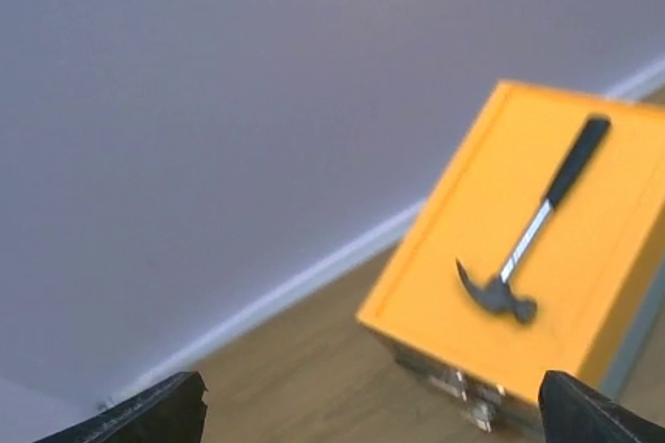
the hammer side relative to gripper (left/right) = right
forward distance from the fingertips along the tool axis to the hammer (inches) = 7
